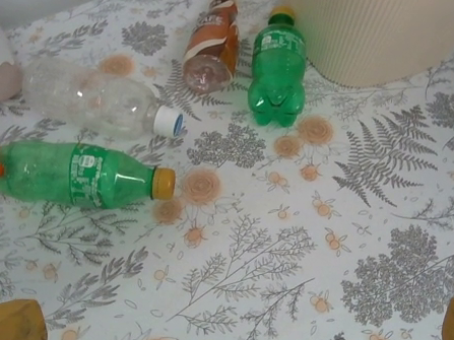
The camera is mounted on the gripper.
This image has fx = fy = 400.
with the gripper stationary, does the green bottle located at [276, 92] need to move left to line up with it? Reply YES or NO. -> YES
The spot occupied by the green bottle located at [276, 92] is where the brown bottle located at [211, 52] needs to end up; what move in the camera's left/right, up/down and forward/back directions gets it there? -> 2.6 in to the right, 1.8 in down, 0.6 in back
